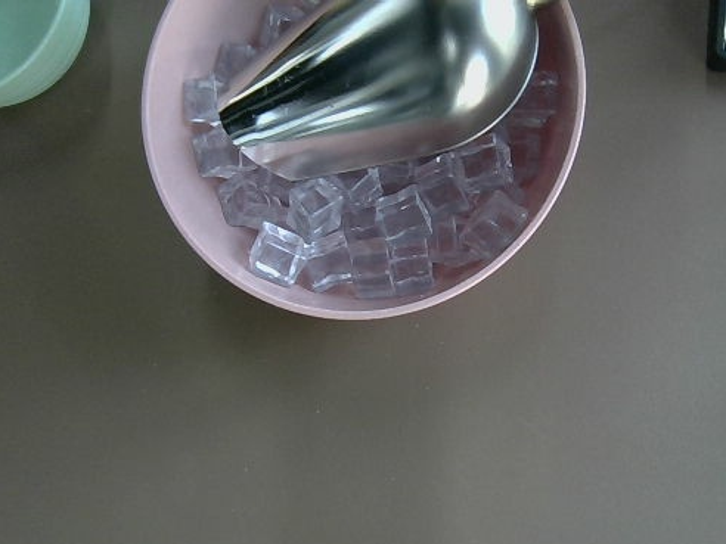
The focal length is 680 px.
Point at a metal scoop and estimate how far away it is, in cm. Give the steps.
Location: (377, 81)
Opposite edges: (218, 105), (536, 52)
Apparent size = sqrt((536 - 218)**2 + (105 - 52)**2) = 322 px
True size ~ 15.7 cm
Depth = focal length * true size / apparent size = 680 * 15.7 / 322 = 33.2 cm
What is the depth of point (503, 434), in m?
0.393
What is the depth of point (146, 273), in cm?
41.6
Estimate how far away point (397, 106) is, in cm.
31.8
